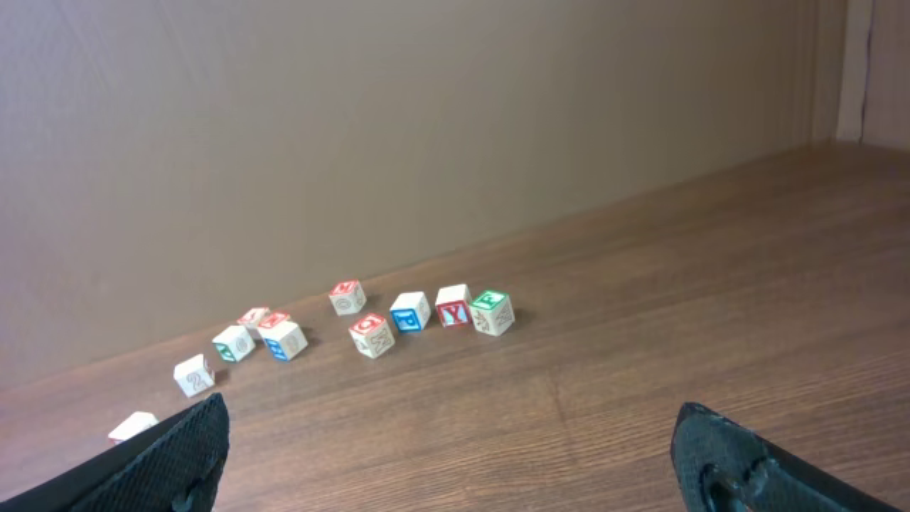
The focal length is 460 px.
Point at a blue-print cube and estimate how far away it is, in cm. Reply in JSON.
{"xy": [408, 310], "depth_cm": 47.4}
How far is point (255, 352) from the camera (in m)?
0.544
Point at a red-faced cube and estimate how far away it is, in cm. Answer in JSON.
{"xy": [452, 297], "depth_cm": 46.3}
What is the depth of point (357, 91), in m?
0.544
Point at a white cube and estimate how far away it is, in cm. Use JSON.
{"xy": [194, 376], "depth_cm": 49.4}
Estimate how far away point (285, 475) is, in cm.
35.6
